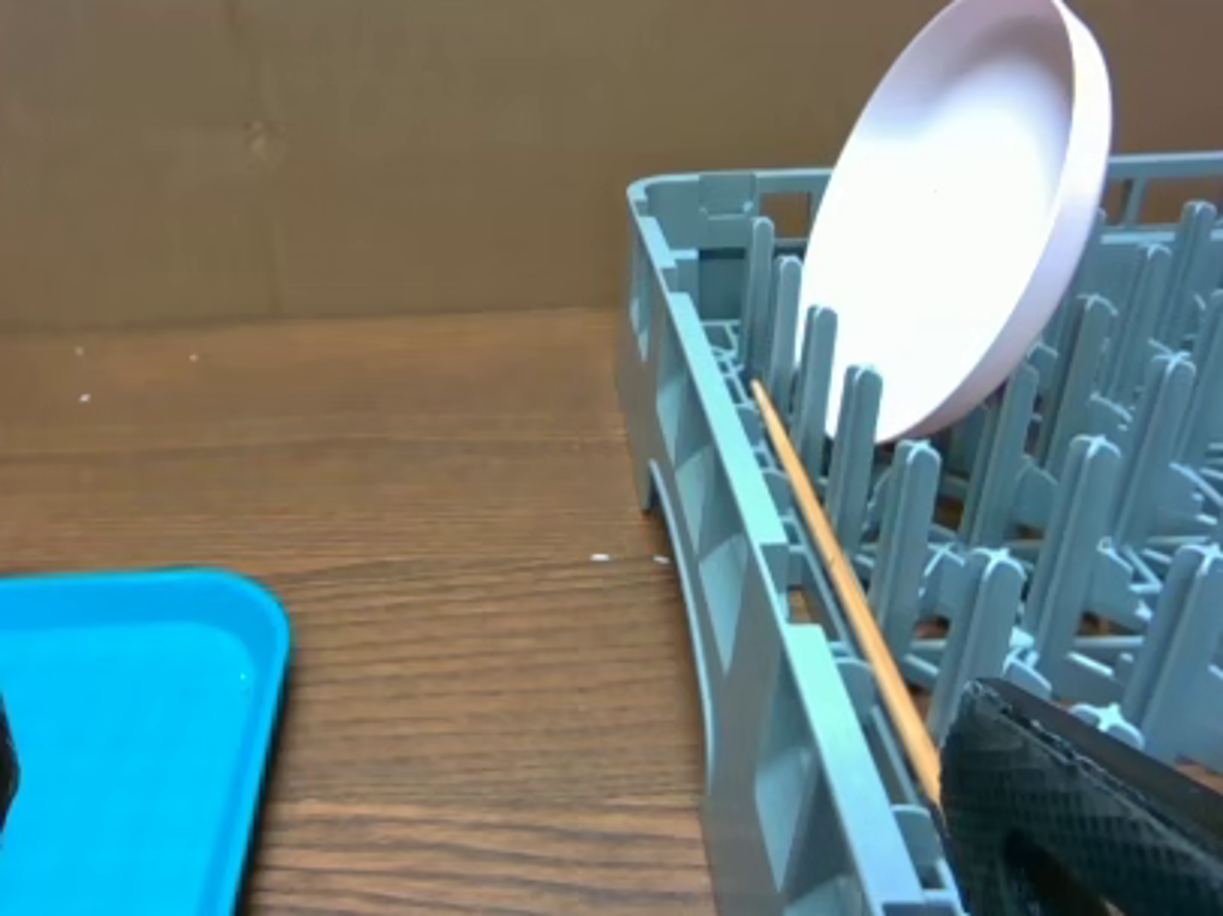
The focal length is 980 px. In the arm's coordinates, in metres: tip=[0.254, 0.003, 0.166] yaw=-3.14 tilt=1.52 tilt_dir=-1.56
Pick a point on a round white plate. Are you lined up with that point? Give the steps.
Round white plate: pixel (974, 191)
Where the gripper would land if lowered straight down: below the image
Gap right in the image ≈ 0.191 m
Gap up in the image ≈ 0.305 m
Image right, in the arm's axes = (cos(yaw), sin(yaw)) = (cos(-3.14), sin(-3.14)) = (-1.000, -0.002)
Image up, in the arm's axes = (-sin(yaw), cos(yaw)) = (0.002, -1.000)
Move = gap right · image right + gap up · image up = 0.191 · (-1.000, -0.002) + 0.305 · (0.002, -1.000) = (-0.190, -0.305) m
New position = tip + move = (0.254, 0.003) + (-0.190, -0.305) = (0.064, -0.302) m
Length of the move = √((-0.190)² + (-0.305)²) = 0.359 m
Lined up (within 0.02 m)? 0.359 ≥ 0.02, so no
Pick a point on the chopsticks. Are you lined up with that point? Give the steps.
Chopsticks: pixel (841, 570)
Where the gripper would land if lowered straight down: below the image
Gap right in the image ≈ 0.119 m
Gap up in the image ≈ 0.204 m
Image right, in the arm's axes = (cos(yaw), sin(yaw)) = (cos(-3.14), sin(-3.14)) = (-1.000, -0.002)
Image up, in the arm's axes = (-sin(yaw), cos(yaw)) = (0.002, -1.000)
Move = gap right · image right + gap up · image up = 0.119 · (-1.000, -0.002) + 0.204 · (0.002, -1.000) = (-0.119, -0.204) m
New position = tip + move = (0.254, 0.003) + (-0.119, -0.204) = (0.135, -0.201) m
Length of the move = √((-0.119)² + (-0.204)²) = 0.236 m
Lined up (within 0.02 m)? 0.236 ≥ 0.02, so no
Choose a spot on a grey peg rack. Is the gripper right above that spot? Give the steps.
Grey peg rack: pixel (727, 483)
Where the gripper would land if lowered straight down: below the image
Gap right in the image ≈ 0.066 m
Gap up in the image ≈ 0.166 m
Image right, in the arm's axes = (cos(yaw), sin(yaw)) = (cos(-3.14), sin(-3.14)) = (-1.000, -0.002)
Image up, in the arm's axes = (-sin(yaw), cos(yaw)) = (0.002, -1.000)
Move = gap right · image right + gap up · image up = 0.066 · (-1.000, -0.002) + 0.166 · (0.002, -1.000) = (-0.066, -0.166) m
New position = tip + move = (0.254, 0.003) + (-0.066, -0.166) = (0.188, -0.163) m
Length of the move = √((-0.066)² + (-0.166)²) = 0.179 m
Lined up (within 0.02 m)? 0.179 ≥ 0.02, so no
